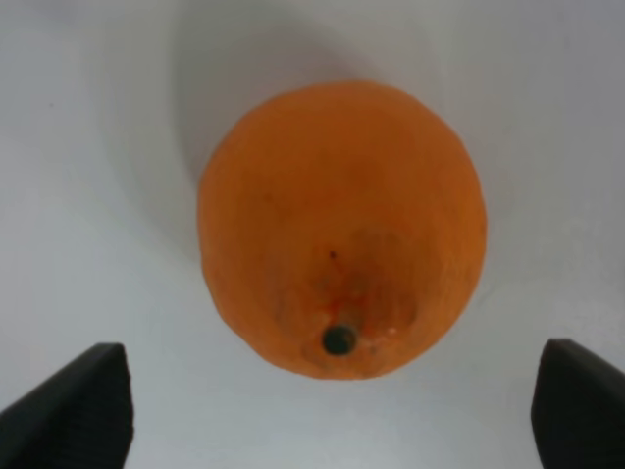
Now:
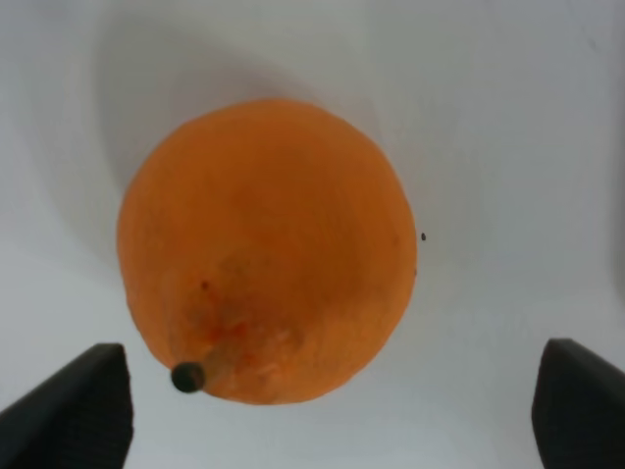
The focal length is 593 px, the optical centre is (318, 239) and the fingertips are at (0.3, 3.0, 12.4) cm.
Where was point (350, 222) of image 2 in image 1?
[453, 205]
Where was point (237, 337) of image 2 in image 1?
[359, 307]
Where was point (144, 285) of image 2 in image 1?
[245, 251]
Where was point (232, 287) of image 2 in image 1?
[357, 258]
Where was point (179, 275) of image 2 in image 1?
[297, 242]
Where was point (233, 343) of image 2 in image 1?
[357, 313]
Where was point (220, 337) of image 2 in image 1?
[340, 306]
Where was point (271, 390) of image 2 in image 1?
[374, 363]
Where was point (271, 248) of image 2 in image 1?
[394, 223]
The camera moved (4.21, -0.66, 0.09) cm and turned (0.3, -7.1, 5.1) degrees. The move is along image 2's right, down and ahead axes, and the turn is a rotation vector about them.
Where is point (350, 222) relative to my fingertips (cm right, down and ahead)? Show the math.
Same point in image 1: (453, 205)
Lens distortion: small
With the camera's turn undone = (453, 205) rotated by (-0.3, 7.1, -5.1) degrees = (529, 191)
Disparity in x = 529 - 350 = 179 px
Pixels from centre = 529 - 318 = 211 px
Depth = (focal length × move right - pixels from centre × move ahead) / disparity = (593 × 4.21 - 211 × 0.09) / 179 = (2496.53 - 18.99) / 179 = 2477.54 / 179 = 13.8 cm
Right of the camera = (x - centre x) × depth / focal length = (350 - 318) × 13.8 / 593 = 0.7 cm
Down from the camera = (y - centre y) × depth / focal length = (222 - 239) × 13.8 / 593 = -0.4 cm
From the fingertips = (right, down, depth) - fingertips = (0.7, -0.4, 13.8) - (0.3, 3.0, 12.4) = (0.4, -3.4, 1.4) cm
Between the fingers? no
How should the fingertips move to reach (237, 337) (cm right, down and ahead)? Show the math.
Same point in image 1: (359, 307)
Lens distortion: small
With the camera's turn undone = (359, 307) rotated by (-0.3, 7.1, -5.1) degrees = (440, 304)
Disparity in x = 440 - 237 = 203 px
Pixels from centre = 440 - 318 = 122 px
Depth = (focal length × move right - pixels from centre × move ahead) / disparity = (593 × 4.21 - 122 × 0.09) / 203 = (2496.53 - 10.98) / 203 = 2485.55 / 203 = 12.2 cm
Right of the camera = (x - centre x) × depth / focal length = (237 - 318) × 12.2 / 593 = -1.7 cm
Down from the camera = (y - centre y) × depth / focal length = (337 - 239) × 12.2 / 593 = 2.0 cm
From the fingertips = (right, down, depth) - fingertips = (-1.7, 2.0, 12.2) - (0.3, 3.0, 12.4) = (-2.0, -1.0, -0.2) cm
Between the fingers? maybe
